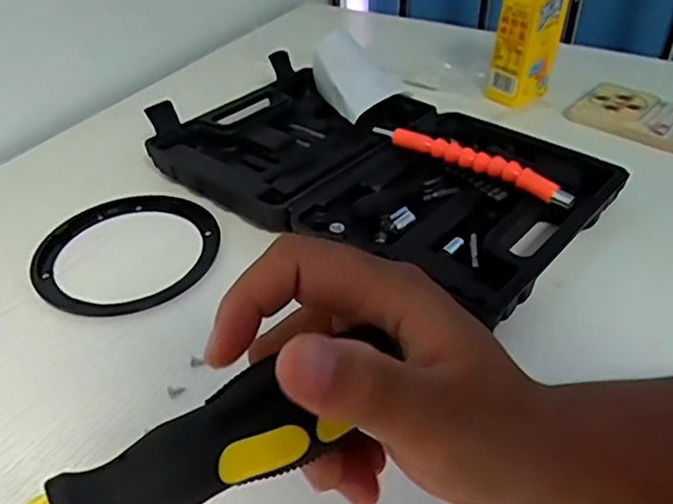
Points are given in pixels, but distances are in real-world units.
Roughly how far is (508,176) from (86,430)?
1.072 ft

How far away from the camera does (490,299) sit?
0.386m

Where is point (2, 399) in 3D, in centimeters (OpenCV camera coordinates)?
(-19.3, 8.6, 36.2)

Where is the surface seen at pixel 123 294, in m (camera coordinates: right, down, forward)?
(-0.147, 0.029, 0.434)

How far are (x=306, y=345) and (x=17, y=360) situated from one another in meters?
0.301

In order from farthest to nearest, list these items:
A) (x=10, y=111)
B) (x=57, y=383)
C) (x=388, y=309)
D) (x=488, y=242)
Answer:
(x=10, y=111) → (x=488, y=242) → (x=57, y=383) → (x=388, y=309)

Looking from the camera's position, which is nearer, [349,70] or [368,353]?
[368,353]

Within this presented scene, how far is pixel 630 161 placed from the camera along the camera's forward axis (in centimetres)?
61.9

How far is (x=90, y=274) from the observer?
0.450m

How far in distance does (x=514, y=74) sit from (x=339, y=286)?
1.662ft

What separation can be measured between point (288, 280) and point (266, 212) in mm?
278

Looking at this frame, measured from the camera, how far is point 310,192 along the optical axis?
1.498 feet

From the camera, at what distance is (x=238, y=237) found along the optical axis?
479 mm

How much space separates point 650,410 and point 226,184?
1.071 ft

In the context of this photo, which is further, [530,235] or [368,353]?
[530,235]

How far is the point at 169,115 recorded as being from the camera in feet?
1.815

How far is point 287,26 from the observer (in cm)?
81.0

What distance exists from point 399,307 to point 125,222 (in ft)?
1.203

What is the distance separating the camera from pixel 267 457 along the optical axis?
16.4 cm

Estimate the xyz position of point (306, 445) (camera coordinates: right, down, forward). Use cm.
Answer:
(-0.8, 5.1, 16.6)

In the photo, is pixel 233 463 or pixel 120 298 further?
pixel 120 298

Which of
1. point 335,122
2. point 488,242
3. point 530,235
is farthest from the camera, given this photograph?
point 335,122

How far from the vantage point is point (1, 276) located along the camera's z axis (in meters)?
0.449
